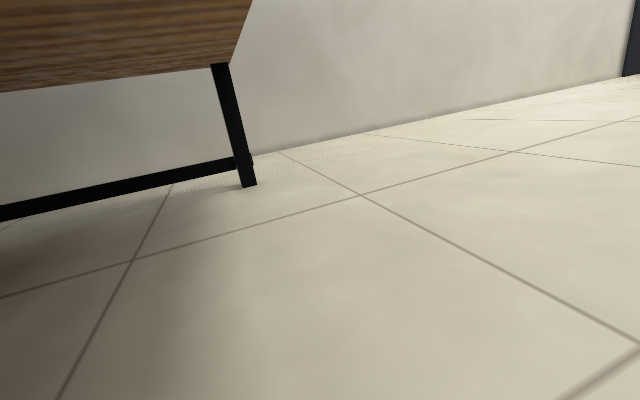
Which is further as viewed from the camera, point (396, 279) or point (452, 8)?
point (452, 8)

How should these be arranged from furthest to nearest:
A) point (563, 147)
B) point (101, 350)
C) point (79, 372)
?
point (563, 147)
point (101, 350)
point (79, 372)

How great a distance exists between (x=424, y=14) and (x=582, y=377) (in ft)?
5.553

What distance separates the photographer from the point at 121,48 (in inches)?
17.60

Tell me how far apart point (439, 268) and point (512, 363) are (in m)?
0.129

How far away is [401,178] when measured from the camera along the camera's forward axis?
68.0 cm

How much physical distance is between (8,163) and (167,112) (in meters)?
0.580

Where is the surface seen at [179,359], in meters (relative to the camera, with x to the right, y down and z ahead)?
(-0.134, 0.152, 0.270)

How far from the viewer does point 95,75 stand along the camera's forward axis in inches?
24.28

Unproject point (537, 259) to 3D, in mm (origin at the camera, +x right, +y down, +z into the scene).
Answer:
(249, 68, 324)

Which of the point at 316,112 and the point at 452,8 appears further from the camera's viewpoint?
the point at 452,8

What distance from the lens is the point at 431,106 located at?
161.8 cm

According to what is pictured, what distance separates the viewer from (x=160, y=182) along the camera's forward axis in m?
0.783

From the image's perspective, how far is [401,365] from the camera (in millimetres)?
229

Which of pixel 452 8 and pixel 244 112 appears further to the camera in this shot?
pixel 452 8

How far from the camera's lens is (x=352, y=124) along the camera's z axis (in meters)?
1.479

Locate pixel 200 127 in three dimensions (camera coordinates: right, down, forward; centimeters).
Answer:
(-52.2, -31.6, 123.4)

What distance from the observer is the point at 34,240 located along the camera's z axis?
0.676 meters

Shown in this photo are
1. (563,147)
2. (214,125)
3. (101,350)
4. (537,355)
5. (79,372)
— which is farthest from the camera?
(214,125)

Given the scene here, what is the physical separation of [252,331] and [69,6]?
36.8 cm

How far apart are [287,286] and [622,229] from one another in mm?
423

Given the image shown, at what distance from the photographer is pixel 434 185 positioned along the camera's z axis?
0.600m

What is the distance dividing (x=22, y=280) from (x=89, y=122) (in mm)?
845
